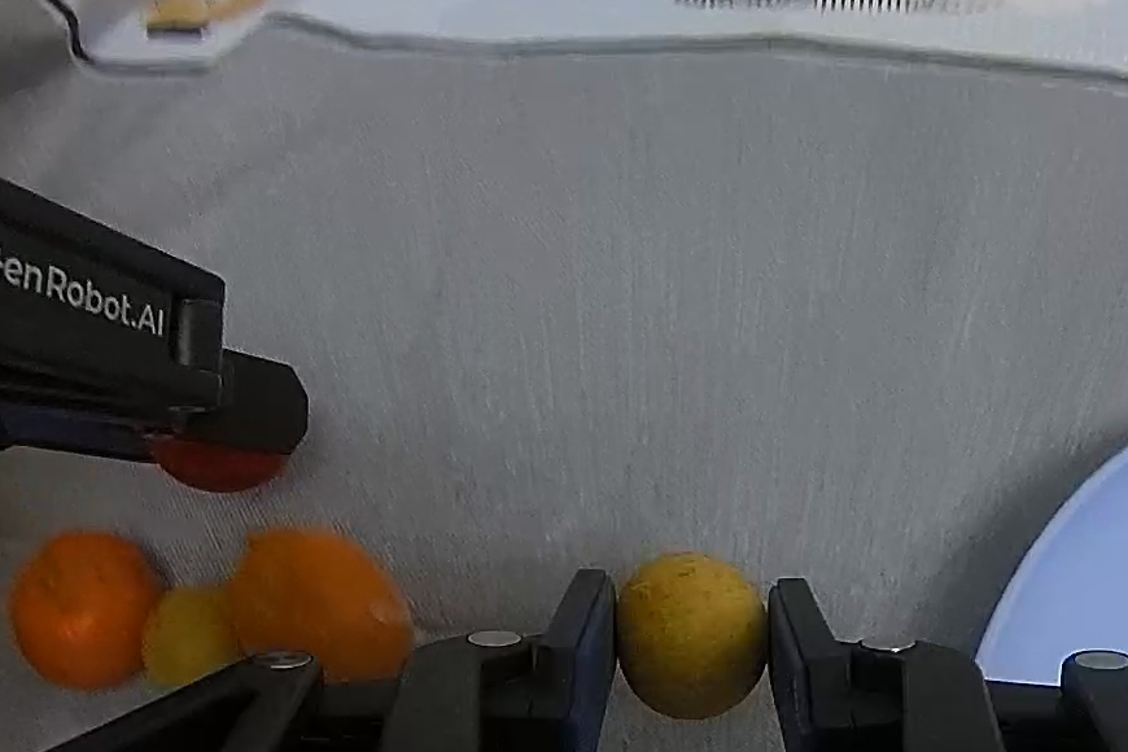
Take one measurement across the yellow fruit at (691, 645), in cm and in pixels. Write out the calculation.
Real size ≈ 2.4 cm
Edges: (691, 552), (691, 718)
Size in the image = 718 - 552 = 166 px
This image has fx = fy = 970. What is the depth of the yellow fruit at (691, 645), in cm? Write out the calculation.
Depth = focal length × real size / size in the image = 970 × 2.4 / 166 = 14.0 cm
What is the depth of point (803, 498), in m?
0.223
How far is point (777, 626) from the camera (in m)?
0.124
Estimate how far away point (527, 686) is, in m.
0.099
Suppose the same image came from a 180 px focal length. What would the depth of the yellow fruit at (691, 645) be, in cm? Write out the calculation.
Depth = focal length × real size / size in the image = 180 × 2.4 / 166 = 2.6 cm
